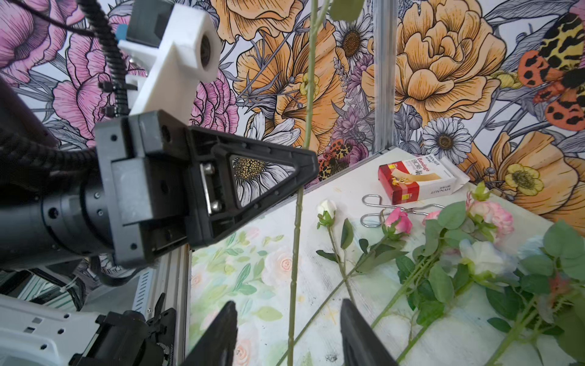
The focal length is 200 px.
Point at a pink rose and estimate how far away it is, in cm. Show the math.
Location: (405, 225)
Opposite edges: (390, 214), (410, 231)
Span in the image = √((410 - 390)² + (231 - 214)²) = 26 px
Actual span ≈ 5.2 cm
Depth = focal length · actual span / span in the image = 200 · 5.2 / 26 = 40.0 cm
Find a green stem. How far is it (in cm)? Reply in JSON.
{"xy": [330, 229], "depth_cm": 49.8}
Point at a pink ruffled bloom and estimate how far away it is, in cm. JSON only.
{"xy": [214, 113], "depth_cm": 48.2}
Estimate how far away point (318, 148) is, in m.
0.63
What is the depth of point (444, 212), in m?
0.37
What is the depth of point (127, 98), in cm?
12.5
